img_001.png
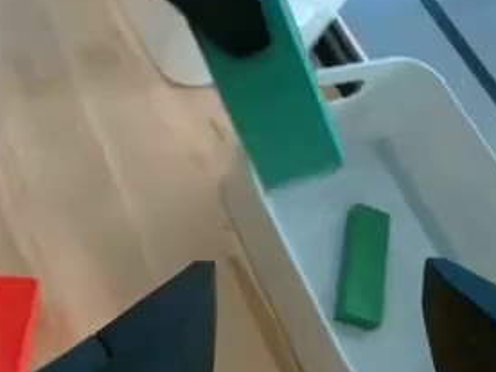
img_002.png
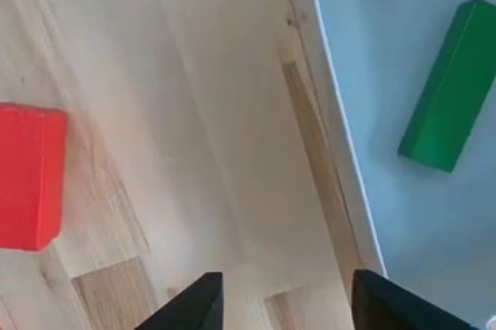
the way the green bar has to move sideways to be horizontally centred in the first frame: left.
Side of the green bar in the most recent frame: right.
